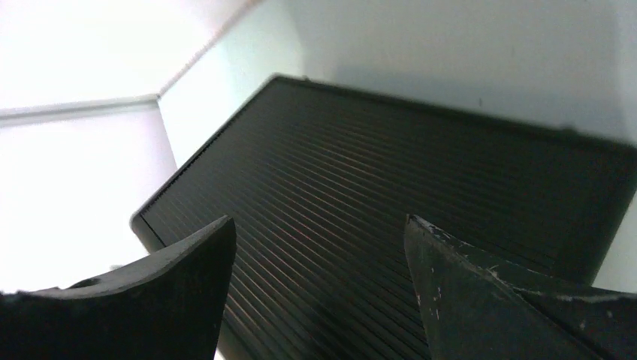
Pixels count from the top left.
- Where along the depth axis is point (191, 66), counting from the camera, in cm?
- 60.9 centimeters
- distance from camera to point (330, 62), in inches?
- 13.8 inches
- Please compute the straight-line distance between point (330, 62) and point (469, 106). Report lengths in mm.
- 160 millimeters
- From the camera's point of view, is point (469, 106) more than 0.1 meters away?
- yes
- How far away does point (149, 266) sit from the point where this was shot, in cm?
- 8.3 centimeters
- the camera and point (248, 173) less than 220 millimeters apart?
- no
